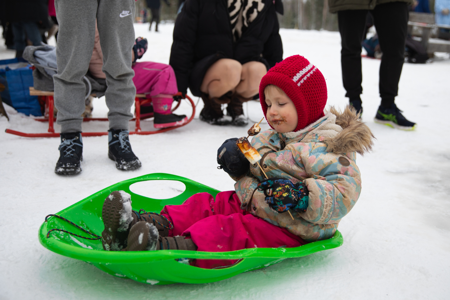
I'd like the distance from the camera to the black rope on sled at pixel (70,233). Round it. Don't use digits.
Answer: four feet
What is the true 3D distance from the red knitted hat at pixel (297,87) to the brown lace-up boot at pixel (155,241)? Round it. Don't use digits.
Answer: two feet
